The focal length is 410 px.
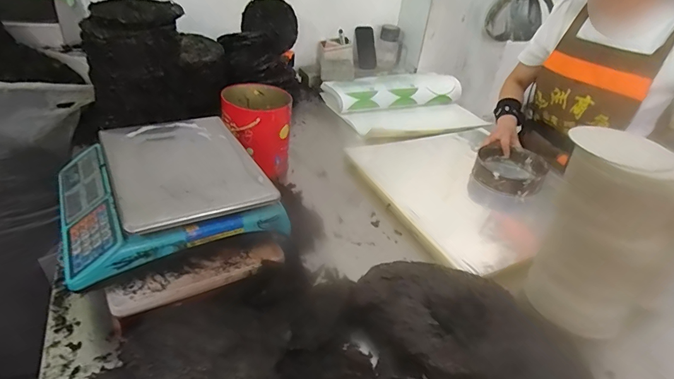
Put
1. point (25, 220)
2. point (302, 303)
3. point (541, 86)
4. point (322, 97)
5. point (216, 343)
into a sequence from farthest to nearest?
1. point (322, 97)
2. point (541, 86)
3. point (25, 220)
4. point (302, 303)
5. point (216, 343)

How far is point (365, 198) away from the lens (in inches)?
39.23

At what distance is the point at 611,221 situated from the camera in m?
0.66

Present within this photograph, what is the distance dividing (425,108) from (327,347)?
1043 millimetres

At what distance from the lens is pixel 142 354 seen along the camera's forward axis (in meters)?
0.55

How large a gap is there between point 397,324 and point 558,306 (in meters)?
0.34

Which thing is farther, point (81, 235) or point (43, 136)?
point (43, 136)

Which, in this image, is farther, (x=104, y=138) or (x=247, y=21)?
(x=247, y=21)

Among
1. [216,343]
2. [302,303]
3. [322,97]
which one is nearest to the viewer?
[216,343]

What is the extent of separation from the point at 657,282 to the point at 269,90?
0.89 m

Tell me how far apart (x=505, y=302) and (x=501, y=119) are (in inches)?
27.43

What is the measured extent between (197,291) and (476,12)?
60.53 inches

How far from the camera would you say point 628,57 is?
3.272 ft

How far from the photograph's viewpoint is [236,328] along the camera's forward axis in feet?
2.01

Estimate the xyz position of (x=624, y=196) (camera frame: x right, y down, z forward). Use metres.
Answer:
(0.444, 0.010, 0.640)

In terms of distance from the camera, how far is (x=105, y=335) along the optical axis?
0.62 metres

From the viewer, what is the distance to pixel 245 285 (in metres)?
0.67

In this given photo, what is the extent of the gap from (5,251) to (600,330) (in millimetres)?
1299

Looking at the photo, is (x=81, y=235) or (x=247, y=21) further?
(x=247, y=21)

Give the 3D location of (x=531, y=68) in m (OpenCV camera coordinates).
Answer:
(0.568, -0.353, 1.209)

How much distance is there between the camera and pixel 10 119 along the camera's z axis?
0.94 meters

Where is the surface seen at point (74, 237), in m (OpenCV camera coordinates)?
(-0.396, 0.072, 0.625)

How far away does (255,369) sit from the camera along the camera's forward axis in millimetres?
552
